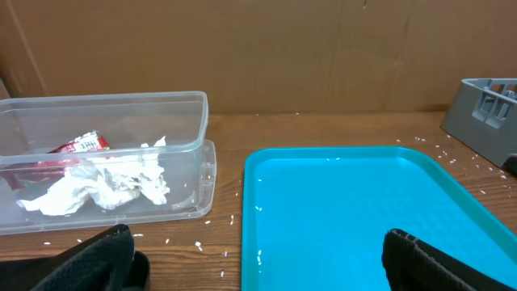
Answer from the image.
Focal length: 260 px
- How far off are the gripper fingertips from the teal tray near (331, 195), in cm? Tell me briefly.
- Approximately 29.4 cm.
